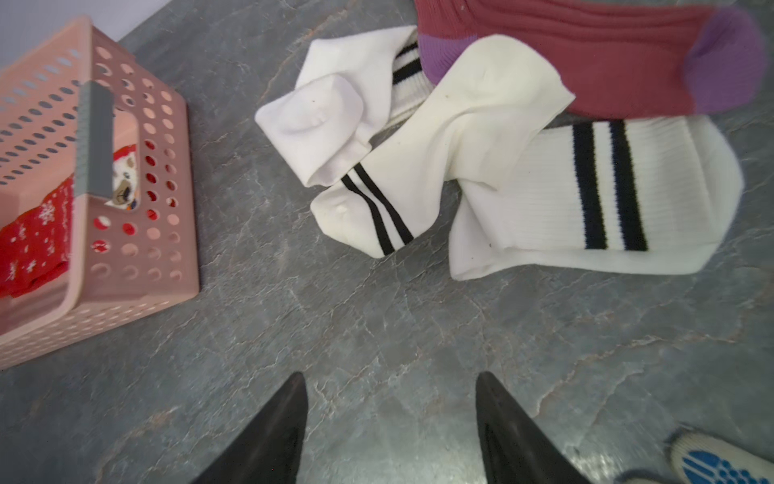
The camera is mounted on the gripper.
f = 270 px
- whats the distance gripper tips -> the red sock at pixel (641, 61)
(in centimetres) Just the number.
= 21.5
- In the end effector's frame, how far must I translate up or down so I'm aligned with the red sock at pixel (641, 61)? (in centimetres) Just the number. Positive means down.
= -10.2
